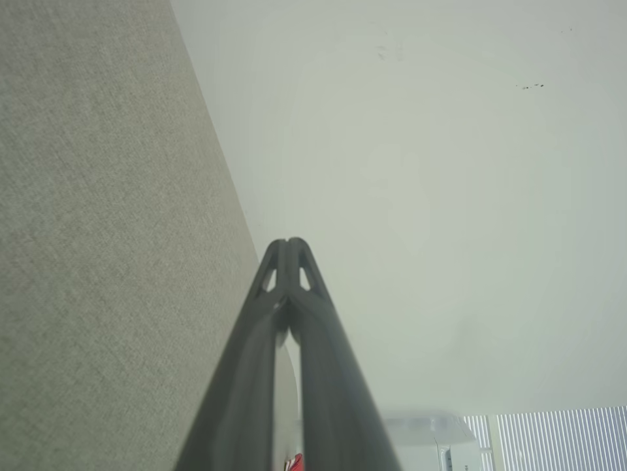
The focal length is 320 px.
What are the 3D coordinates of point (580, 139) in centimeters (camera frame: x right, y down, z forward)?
(50.7, -18.2, 60.7)

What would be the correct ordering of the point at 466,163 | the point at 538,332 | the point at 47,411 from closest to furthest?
the point at 47,411 < the point at 466,163 < the point at 538,332

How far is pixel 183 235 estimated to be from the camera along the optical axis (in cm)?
28.0

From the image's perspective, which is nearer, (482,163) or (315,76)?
(315,76)

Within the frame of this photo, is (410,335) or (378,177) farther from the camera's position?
(410,335)

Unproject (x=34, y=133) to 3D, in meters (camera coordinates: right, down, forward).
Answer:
(-0.139, -0.051, 0.150)

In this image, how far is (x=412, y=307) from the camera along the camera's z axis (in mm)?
889

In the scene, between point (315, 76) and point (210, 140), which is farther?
point (315, 76)

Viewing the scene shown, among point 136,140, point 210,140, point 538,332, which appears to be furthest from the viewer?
point 538,332

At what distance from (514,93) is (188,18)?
57.3cm

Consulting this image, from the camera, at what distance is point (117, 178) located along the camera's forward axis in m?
0.207

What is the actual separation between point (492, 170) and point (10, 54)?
721mm

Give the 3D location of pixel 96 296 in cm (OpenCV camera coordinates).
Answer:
(-12.4, 3.5, 18.1)

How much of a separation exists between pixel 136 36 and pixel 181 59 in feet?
0.309

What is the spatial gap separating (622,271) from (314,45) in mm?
891

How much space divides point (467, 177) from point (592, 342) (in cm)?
71.3

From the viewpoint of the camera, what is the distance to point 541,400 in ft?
3.494

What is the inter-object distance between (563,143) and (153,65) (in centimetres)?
70.8

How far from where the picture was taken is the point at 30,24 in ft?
0.496

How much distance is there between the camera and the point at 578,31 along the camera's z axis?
502 mm

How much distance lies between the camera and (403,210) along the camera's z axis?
71.2cm

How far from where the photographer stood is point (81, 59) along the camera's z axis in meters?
0.184

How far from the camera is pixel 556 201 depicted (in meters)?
0.685
